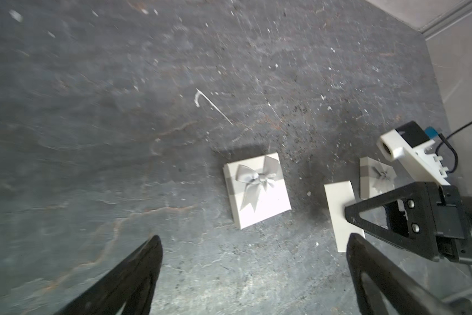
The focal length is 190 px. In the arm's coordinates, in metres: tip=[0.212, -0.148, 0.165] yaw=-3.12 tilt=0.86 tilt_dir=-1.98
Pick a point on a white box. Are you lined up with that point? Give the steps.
White box: pixel (273, 204)
Spot straight below the gripper: (198, 221)
Gap right in the image: about 0.086 m
Gap up in the image: about 0.018 m
Image right, in the arm's axes = (cos(yaw), sin(yaw)) = (cos(-3.12), sin(-3.12)) = (-1.000, -0.022)
Image up, in the arm's axes = (-sin(yaw), cos(yaw)) = (0.022, -1.000)
Move = gap right * image right + gap up * image up = 0.086 * (-1.000, -0.022) + 0.018 * (0.022, -1.000) = (-0.086, -0.020) m
Target = tip + move = (0.212, -0.148) + (-0.086, -0.020) = (0.126, -0.168) m
Distance to move = sqrt((-0.086)^2 + (-0.020)^2) = 0.088 m
Lined up (within 0.02 m)? 0.088 >= 0.02, so no
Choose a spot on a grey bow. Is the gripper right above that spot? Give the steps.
Grey bow: pixel (262, 181)
Spot straight below the gripper: (198, 221)
Gap right in the image: about 0.069 m
Gap up in the image: about 0.045 m
Image right, in the arm's axes = (cos(yaw), sin(yaw)) = (cos(-3.12), sin(-3.12)) = (-1.000, -0.022)
Image up, in the arm's axes = (-sin(yaw), cos(yaw)) = (0.022, -1.000)
Move = gap right * image right + gap up * image up = 0.069 * (-1.000, -0.022) + 0.045 * (0.022, -1.000) = (-0.068, -0.047) m
Target = tip + move = (0.212, -0.148) + (-0.068, -0.047) = (0.144, -0.195) m
Distance to move = sqrt((-0.068)^2 + (-0.047)^2) = 0.083 m
Lined up (within 0.02 m)? 0.083 >= 0.02, so no
